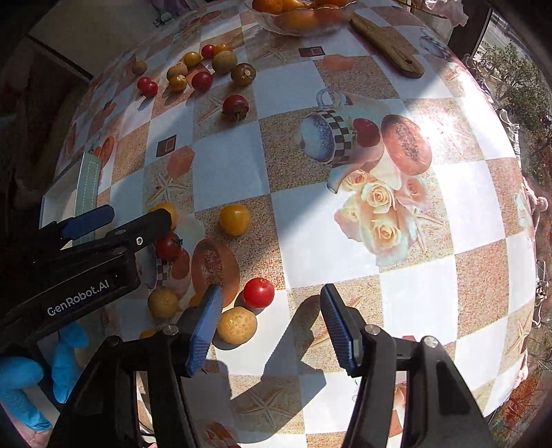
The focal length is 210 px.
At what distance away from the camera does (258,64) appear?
164 millimetres

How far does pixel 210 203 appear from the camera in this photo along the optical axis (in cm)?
15.7

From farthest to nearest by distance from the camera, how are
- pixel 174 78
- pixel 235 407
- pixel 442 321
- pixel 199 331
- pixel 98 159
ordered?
1. pixel 98 159
2. pixel 174 78
3. pixel 235 407
4. pixel 442 321
5. pixel 199 331

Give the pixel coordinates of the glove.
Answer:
[20, 385]

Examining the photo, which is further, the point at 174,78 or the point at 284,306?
the point at 174,78

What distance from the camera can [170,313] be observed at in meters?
0.141

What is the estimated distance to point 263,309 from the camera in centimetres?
13.9

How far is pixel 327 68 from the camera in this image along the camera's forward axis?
0.479 ft

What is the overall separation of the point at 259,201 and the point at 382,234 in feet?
0.286

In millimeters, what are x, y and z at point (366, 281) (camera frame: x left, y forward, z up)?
(-62, 124, -30)

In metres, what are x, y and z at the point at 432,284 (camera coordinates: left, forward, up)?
(-0.110, 0.111, -0.034)

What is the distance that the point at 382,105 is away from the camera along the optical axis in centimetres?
13.1

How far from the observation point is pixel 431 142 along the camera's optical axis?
118 mm

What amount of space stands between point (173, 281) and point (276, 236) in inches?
3.71

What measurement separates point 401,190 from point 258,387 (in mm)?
178

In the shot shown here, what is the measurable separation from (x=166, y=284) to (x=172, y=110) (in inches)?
7.07

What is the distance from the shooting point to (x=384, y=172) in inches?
5.01
